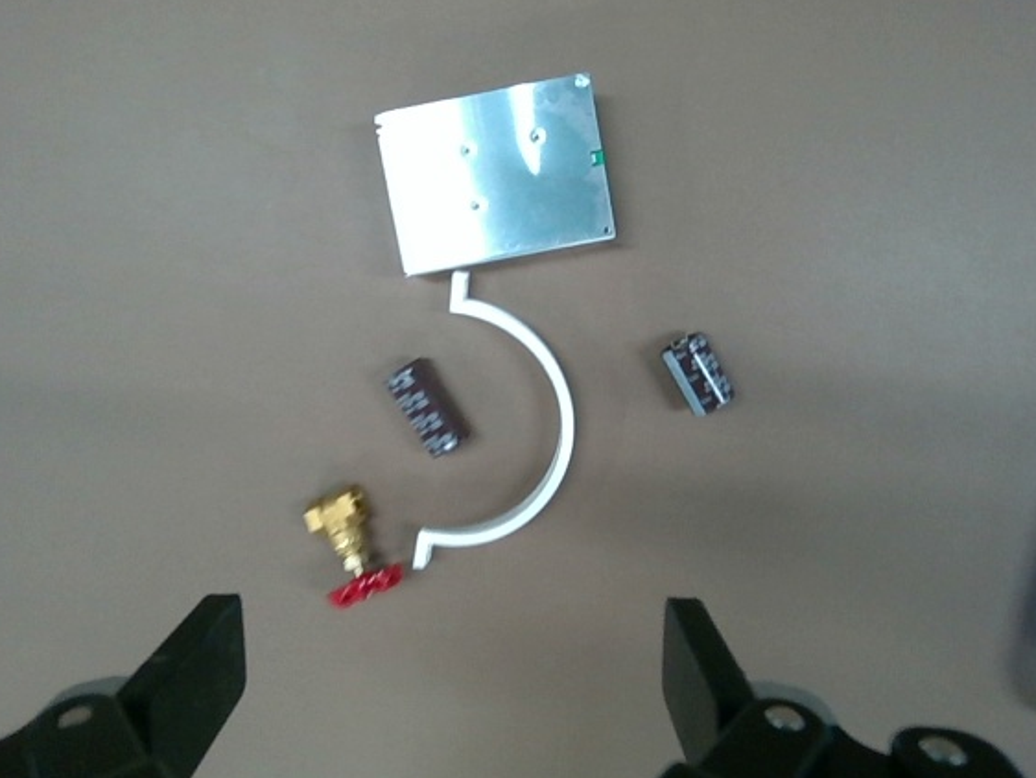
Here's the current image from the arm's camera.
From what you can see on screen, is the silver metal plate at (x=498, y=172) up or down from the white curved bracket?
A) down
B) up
B) up
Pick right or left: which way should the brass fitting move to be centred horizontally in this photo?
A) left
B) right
B) right
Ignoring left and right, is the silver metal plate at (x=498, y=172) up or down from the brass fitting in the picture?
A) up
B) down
A) up
